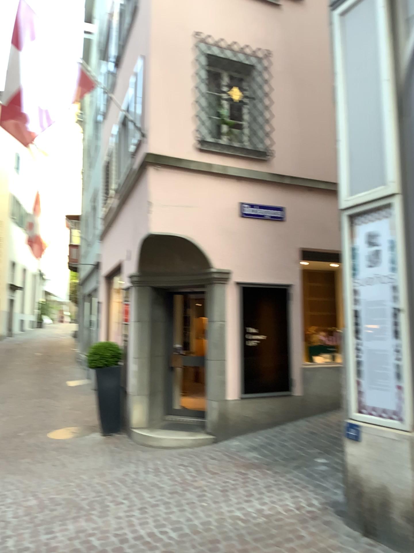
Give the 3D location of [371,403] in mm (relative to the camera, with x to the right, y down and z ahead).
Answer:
(1193, 965, 3305)

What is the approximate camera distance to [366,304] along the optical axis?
3377mm

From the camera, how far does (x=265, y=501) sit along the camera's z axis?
378 cm

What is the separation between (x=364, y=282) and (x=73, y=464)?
3.60m

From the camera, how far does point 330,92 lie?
4828mm

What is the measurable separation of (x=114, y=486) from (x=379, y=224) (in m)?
3.28

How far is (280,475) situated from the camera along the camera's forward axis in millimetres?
4406

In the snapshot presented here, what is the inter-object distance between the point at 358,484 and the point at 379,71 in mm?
2992

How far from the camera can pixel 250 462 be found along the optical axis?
4852mm

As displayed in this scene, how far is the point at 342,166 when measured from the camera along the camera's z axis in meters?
3.53

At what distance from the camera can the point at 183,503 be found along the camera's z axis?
3795 mm

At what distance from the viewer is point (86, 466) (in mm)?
4816

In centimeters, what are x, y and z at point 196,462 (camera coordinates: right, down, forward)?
(-11, 206, 491)

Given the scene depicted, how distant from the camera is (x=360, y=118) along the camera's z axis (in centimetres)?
349

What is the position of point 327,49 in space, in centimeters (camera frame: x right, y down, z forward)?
(122, -221, 457)

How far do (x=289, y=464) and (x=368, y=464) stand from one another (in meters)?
1.72
